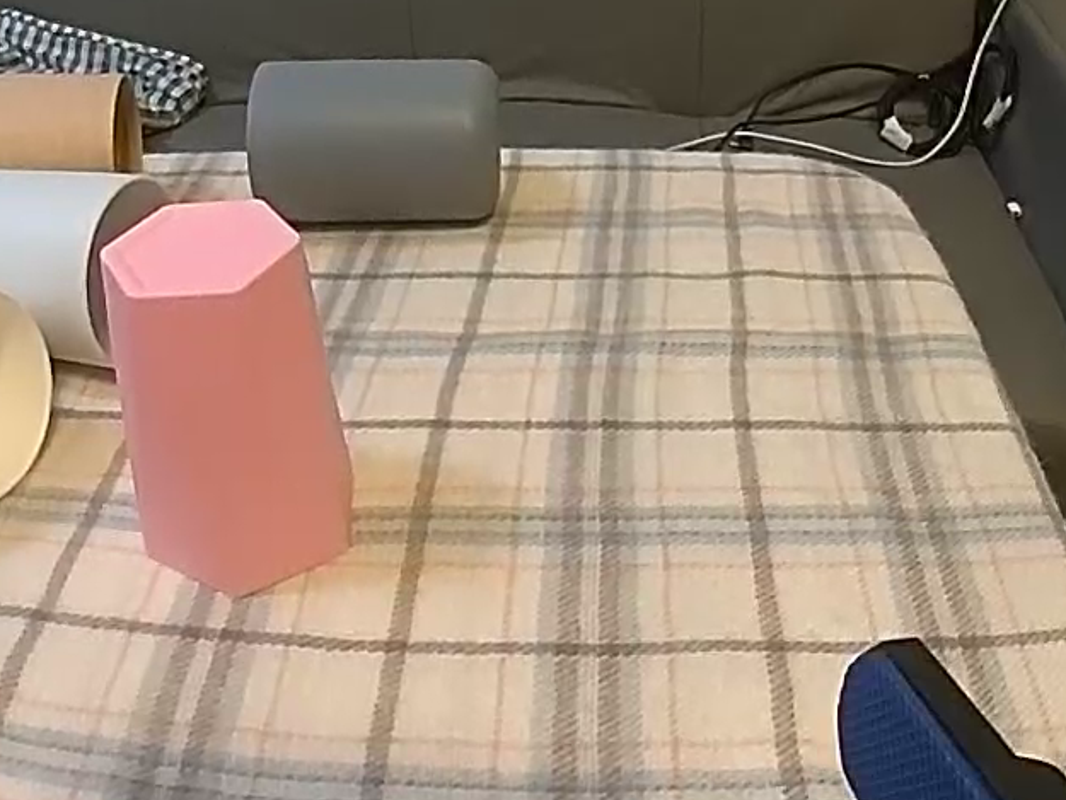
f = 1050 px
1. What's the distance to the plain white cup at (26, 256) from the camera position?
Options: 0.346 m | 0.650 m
0.346 m
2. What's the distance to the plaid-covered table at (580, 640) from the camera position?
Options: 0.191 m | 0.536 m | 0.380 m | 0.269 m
0.269 m
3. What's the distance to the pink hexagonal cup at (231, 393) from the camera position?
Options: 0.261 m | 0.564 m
0.261 m
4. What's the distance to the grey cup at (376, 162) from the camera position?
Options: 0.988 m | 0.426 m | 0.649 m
0.426 m
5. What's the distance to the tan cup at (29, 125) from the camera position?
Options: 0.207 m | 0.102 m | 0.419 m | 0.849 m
0.419 m
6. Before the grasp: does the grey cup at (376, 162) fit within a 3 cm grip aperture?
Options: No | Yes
No
